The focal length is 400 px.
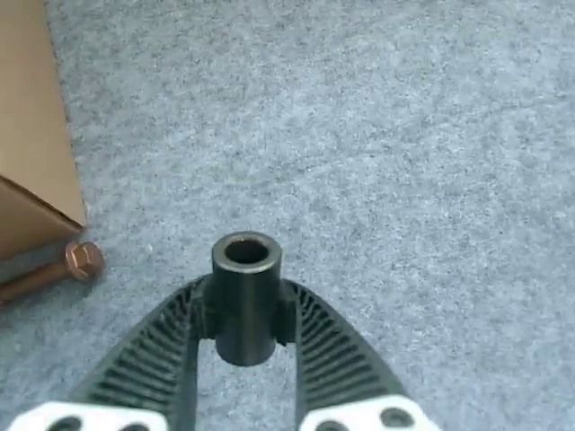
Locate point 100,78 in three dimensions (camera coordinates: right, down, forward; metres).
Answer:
(-0.117, -0.082, 0.245)

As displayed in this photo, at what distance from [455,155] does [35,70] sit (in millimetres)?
224

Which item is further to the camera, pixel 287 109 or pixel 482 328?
pixel 287 109

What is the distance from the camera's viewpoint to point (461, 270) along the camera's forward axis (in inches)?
7.25

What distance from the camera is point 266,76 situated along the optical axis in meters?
0.236

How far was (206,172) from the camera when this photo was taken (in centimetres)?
21.5

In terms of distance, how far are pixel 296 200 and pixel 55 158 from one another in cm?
12.3

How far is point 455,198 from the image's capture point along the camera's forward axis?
197mm

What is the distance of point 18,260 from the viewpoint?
0.671 feet

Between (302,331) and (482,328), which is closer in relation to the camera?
(302,331)

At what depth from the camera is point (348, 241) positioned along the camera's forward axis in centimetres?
19.4

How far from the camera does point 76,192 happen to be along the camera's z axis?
8.42 inches

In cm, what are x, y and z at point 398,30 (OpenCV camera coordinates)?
(6.2, -11.0, 24.1)

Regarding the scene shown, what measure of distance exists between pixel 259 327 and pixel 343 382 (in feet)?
0.115

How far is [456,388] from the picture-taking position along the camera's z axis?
166 mm

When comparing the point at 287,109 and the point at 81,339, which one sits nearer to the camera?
the point at 81,339

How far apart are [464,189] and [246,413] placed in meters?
0.144

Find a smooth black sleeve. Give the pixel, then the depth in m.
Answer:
(246,268), 0.105 m
